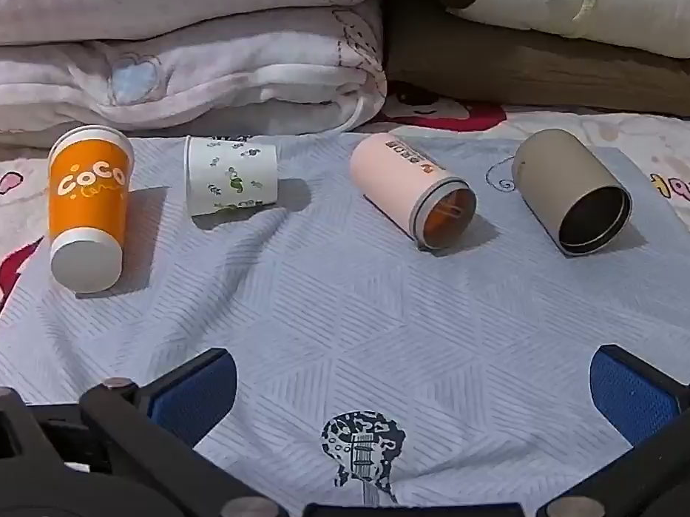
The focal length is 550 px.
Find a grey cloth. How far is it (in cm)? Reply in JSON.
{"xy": [401, 373], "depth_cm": 36.8}
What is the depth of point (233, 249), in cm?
42.9
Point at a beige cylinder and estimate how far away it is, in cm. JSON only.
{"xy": [569, 190], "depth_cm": 44.6}
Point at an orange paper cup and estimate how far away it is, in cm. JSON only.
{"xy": [92, 157], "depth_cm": 41.5}
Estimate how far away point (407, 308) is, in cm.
41.6
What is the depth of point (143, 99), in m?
0.543
